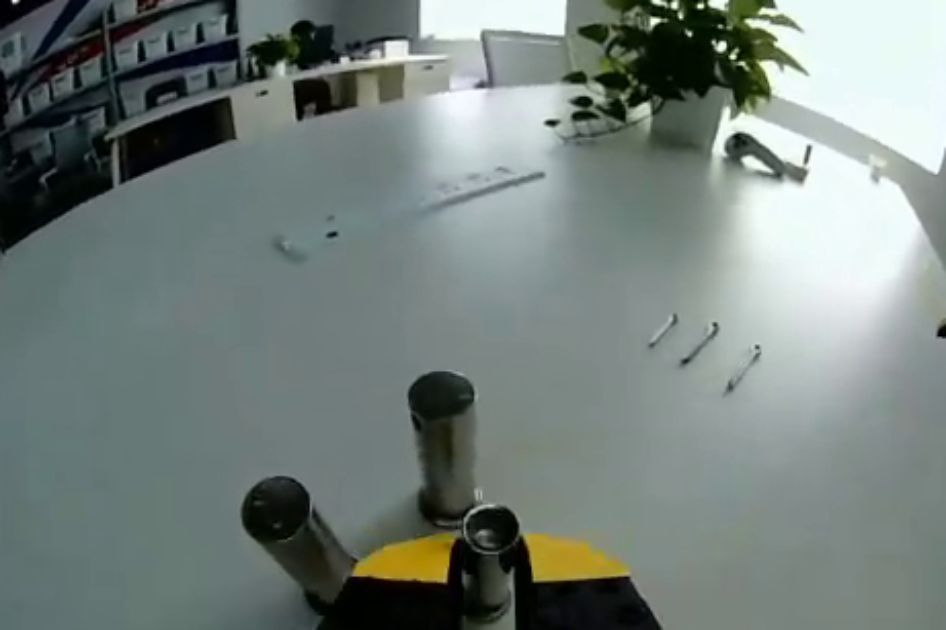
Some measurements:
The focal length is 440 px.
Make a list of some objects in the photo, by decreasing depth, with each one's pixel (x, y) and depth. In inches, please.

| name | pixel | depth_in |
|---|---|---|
| white storage box | [224, 74] | 138.1 |
| white storage box | [214, 29] | 123.2 |
| green potted plant | [276, 52] | 89.5 |
| white cabinet | [259, 107] | 83.6 |
| office chair | [511, 58] | 53.0 |
| white power strip | [302, 243] | 13.0 |

